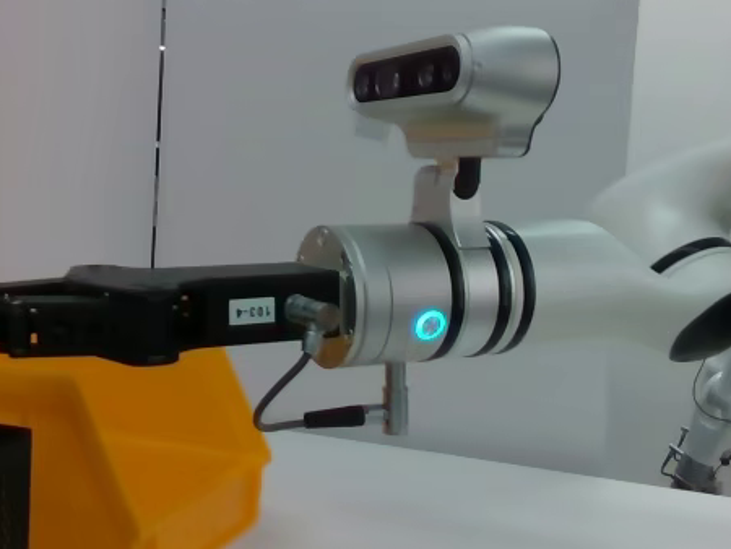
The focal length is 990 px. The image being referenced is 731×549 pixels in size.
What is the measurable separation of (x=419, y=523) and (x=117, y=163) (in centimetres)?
39.7

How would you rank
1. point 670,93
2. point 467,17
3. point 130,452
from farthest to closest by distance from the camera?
point 670,93, point 467,17, point 130,452

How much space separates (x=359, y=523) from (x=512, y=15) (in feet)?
1.366

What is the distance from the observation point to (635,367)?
2.452m

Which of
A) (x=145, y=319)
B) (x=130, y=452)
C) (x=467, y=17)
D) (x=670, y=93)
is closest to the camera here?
(x=145, y=319)

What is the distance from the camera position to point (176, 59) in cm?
85.9

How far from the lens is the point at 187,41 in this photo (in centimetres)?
85.5

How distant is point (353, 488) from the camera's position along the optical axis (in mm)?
688

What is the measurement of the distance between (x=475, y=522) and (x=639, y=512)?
0.407ft

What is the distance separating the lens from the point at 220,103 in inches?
33.50

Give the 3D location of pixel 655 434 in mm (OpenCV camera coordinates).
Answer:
(696, 386, 2436)

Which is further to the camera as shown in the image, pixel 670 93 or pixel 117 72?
pixel 670 93

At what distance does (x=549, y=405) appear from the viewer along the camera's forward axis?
0.797 m

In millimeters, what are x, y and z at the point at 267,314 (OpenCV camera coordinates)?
(-39, 16, 394)

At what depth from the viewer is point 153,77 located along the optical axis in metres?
0.855

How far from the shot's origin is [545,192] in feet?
2.587

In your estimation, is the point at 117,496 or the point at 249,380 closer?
the point at 117,496

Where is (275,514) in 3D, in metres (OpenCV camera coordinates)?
(-0.056, 0.150, 0.619)

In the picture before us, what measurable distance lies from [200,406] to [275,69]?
400 mm

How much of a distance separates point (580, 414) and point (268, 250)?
0.951ft

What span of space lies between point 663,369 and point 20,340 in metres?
2.256

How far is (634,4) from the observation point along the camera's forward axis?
0.769 m

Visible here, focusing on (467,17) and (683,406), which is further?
(683,406)
